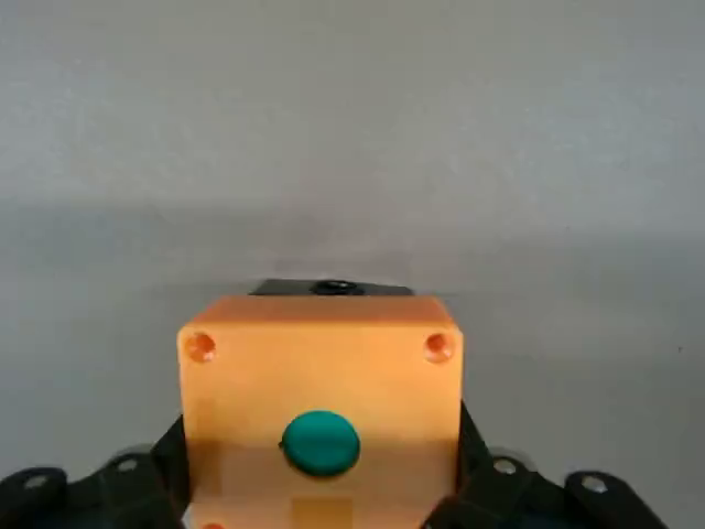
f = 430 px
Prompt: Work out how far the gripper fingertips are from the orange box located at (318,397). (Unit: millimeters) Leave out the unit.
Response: 43

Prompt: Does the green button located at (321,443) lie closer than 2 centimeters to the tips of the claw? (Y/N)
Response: N

